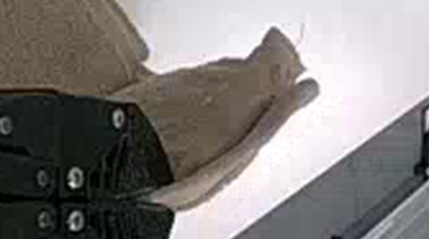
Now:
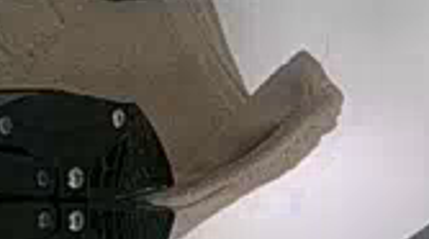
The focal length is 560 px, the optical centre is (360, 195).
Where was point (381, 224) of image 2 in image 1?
[324, 135]
